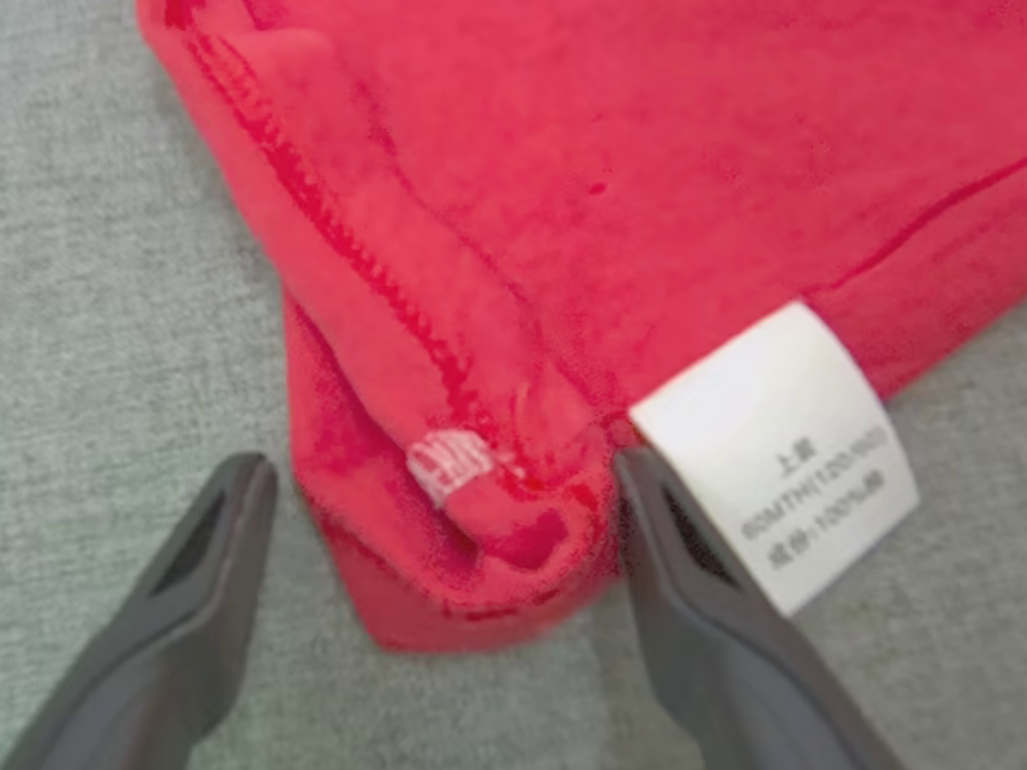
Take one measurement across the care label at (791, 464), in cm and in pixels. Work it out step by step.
True size ~ 2.9 cm
Endpoints: (715, 350), (857, 562)
Apparent size = sqrt((857 - 715)**2 + (562 - 350)**2) = 255 px
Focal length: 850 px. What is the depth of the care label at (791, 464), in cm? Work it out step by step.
Distance = focal length * true size / apparent size = 850 * 2.9 / 255 = 9.7 cm
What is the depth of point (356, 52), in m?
0.125
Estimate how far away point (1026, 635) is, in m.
0.092
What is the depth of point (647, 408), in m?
0.098
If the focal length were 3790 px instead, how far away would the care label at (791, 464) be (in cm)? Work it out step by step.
Distance = focal length * true size / apparent size = 3790 * 2.9 / 255 = 43.1 cm
